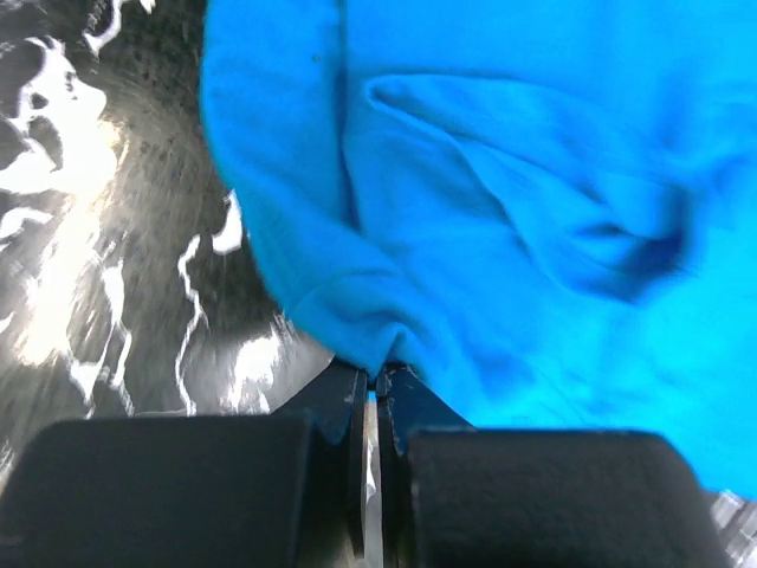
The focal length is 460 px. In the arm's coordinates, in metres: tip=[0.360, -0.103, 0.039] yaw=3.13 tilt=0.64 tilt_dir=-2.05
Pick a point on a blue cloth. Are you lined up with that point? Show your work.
Blue cloth: pixel (495, 194)
Going straight down, the gripper lands at: (355, 323)
Offset right in the image ≈ 0.048 m
Offset up in the image ≈ 0.047 m
Image right, in the arm's axes = (cos(yaw), sin(yaw)) = (cos(3.13), sin(3.13)) = (-1.000, 0.012)
Image up, in the arm's axes = (-sin(yaw), cos(yaw)) = (-0.012, -1.000)
Move = offset right × image right + offset up × image up = 0.048 × (-1.000, 0.012) + 0.047 × (-0.012, -1.000) = (-0.049, -0.046) m
Goal = tip + move = (0.360, -0.103) + (-0.049, -0.046) = (0.311, -0.149) m
Distance to move = √((-0.049)² + (-0.046)²) = 0.067 m
Lined up (within 0.02 m)? 0.067 ≥ 0.02, so no
